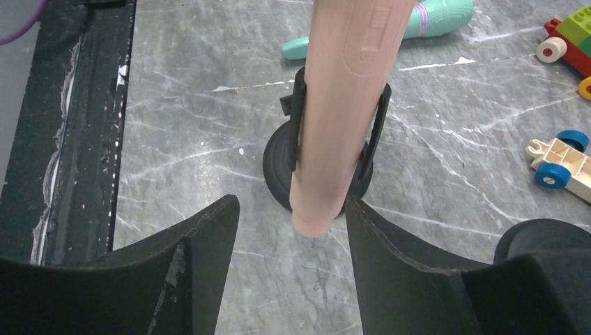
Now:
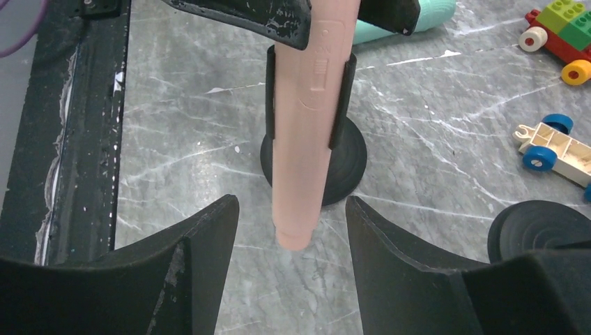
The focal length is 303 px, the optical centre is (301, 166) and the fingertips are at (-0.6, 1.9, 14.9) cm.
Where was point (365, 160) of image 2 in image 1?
[372, 168]
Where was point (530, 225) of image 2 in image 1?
[538, 245]
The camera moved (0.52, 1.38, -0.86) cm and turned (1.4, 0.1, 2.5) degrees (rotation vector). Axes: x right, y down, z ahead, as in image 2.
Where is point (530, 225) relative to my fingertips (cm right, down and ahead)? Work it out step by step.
In image 1: (538, 245)
Lens distortion: small
With the camera's turn undone = (538, 245) rotated by (-1.4, -0.1, -2.5) degrees = (542, 242)
Shift in y = 242 - 225 = 17 px
Pixels from centre = 242 - 166 = 76 px
Depth = (focal length · move down - pixels from centre · move ahead) / shift = (303 · 1.38 - 76 · (-0.86)) / 17 = (418.14 - (-65.36)) / 17 = 483.5 / 17 = 28.4 cm
Right of the camera ≈ 21.7 cm
Down from the camera ≈ 5.7 cm
Offset = (right, down, depth) - fingertips = (21.7, 5.7, 28.4) - (-0.6, 1.9, 14.9) = (22.3, 3.8, 13.5) cm
Between the fingers? no
